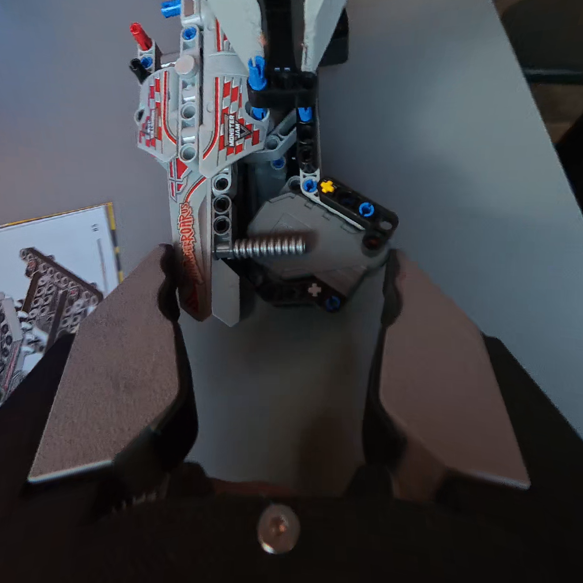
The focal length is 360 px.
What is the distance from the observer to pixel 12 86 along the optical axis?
0.19 metres

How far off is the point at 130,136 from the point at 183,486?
184 mm

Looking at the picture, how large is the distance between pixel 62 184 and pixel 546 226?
252 millimetres

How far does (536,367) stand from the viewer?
0.565 feet

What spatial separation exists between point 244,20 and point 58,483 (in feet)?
0.40

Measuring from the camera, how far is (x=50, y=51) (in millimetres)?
194

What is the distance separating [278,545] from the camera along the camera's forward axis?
55 millimetres

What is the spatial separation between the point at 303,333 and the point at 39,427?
0.375ft

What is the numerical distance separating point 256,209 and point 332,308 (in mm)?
49

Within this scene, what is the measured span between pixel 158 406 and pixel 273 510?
3.1 centimetres

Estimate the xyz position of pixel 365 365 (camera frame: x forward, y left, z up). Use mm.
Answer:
(166, -34, -34)

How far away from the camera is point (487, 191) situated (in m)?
0.19

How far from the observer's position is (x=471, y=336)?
0.293 feet

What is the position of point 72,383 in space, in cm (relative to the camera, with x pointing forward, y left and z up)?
(7.5, 4.7, -1.9)

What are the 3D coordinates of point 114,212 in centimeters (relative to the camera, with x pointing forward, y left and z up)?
(17.4, 8.9, 4.0)

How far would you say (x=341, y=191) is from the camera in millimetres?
126

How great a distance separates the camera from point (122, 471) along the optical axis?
6.2 centimetres

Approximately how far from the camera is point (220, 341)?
0.537 ft
